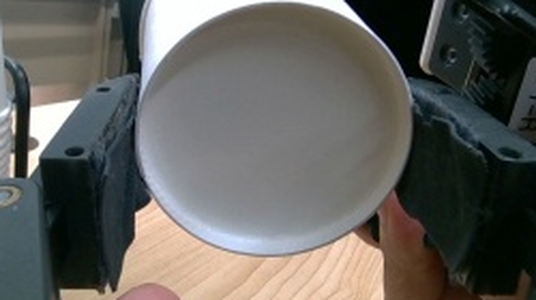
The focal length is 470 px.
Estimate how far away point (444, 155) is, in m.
0.085
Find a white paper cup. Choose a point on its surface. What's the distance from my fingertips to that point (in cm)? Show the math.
Where the fingertips would meet: pixel (262, 113), depth ~ 11.2 cm
White paper cup: pixel (273, 123), depth ~ 9.4 cm
Forward = object depth - fingertip depth = 9.4 - 11.2 = -1.8 cm
Right of the fingertips ~ 0.1 cm
Down from the fingertips ~ 0.2 cm
Total distance = sqrt(forward**2 + right**2 + down**2) = sqrt((-1.8)**2 + 0.1**2 + 0.2**2) = 1.8 cm
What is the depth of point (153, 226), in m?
0.350
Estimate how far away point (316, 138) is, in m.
0.095
